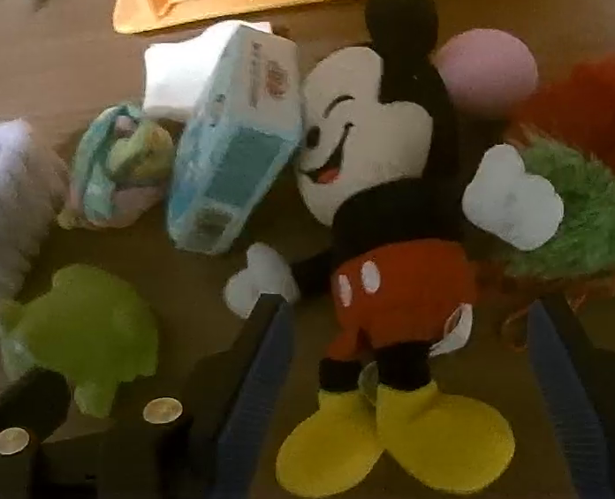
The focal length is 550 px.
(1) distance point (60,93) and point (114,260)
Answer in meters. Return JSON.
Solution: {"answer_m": 0.150}
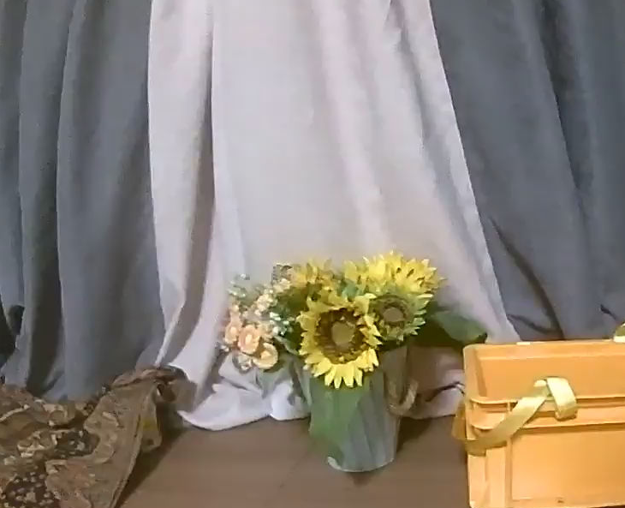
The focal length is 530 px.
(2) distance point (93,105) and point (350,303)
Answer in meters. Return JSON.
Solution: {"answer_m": 0.588}
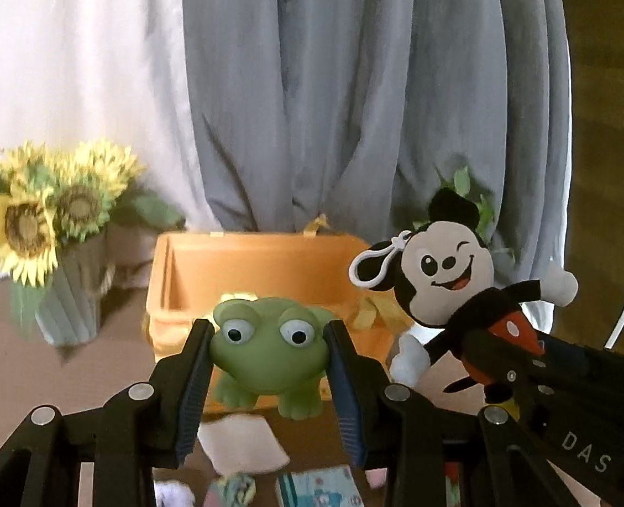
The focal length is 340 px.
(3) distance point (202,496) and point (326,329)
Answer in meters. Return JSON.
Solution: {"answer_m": 0.257}
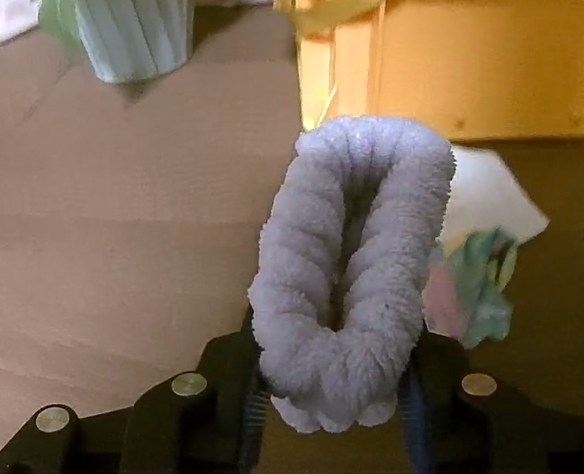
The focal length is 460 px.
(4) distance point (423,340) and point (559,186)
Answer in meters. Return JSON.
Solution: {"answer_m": 0.215}
